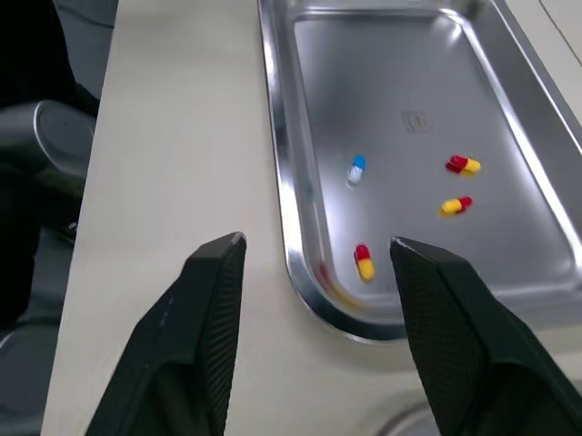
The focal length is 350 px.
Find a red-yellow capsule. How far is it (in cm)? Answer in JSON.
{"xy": [364, 262], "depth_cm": 21.1}
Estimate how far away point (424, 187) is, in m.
0.242
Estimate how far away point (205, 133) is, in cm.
25.5
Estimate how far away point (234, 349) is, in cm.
9.0
